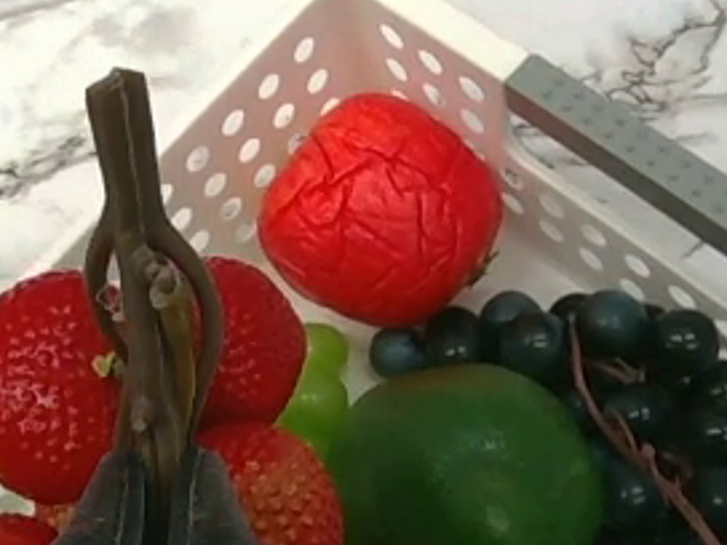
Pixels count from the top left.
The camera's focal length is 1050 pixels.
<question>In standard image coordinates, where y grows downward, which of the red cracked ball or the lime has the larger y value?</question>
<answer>The lime</answer>
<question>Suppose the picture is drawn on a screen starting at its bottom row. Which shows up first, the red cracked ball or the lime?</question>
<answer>The lime</answer>
